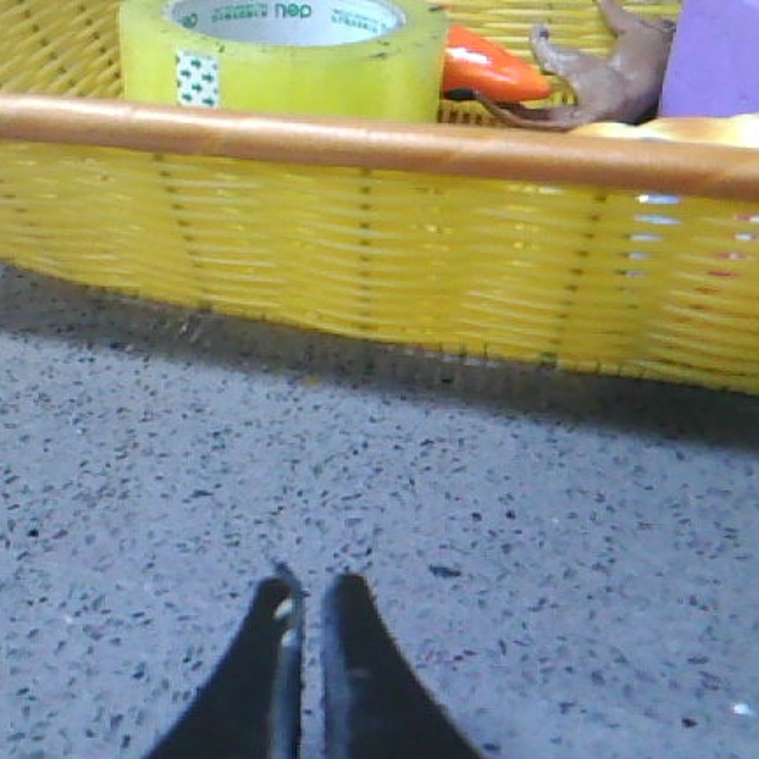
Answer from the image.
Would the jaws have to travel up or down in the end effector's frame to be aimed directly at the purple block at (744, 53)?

up

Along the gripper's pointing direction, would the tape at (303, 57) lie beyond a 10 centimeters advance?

yes

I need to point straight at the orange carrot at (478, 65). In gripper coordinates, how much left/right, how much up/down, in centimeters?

7.2 right, 7.6 up

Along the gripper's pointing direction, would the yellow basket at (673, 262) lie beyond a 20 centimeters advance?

no

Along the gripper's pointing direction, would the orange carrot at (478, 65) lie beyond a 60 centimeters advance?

no

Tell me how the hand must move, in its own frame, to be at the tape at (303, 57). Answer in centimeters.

0.2 right, 7.7 up, 17.3 forward

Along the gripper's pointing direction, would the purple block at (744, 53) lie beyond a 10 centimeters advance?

yes

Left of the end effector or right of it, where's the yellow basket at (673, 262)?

right

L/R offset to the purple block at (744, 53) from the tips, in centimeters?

14.8 right

